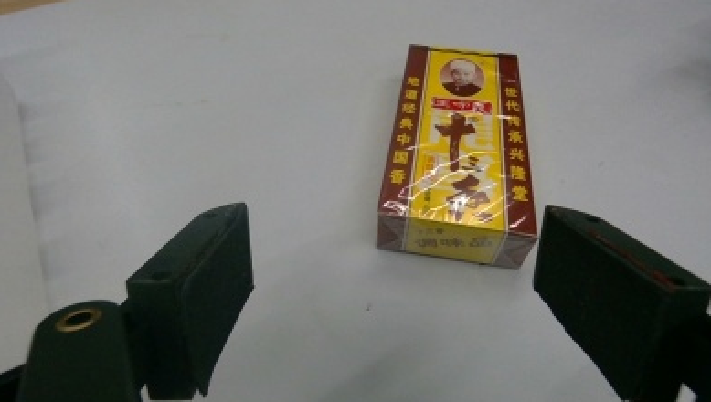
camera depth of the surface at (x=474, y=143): 16.8 cm.
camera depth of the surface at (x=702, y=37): 26.5 cm.
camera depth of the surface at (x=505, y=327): 14.3 cm.
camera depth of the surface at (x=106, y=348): 5.5 cm.
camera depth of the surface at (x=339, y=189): 18.4 cm.
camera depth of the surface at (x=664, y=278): 6.5 cm.
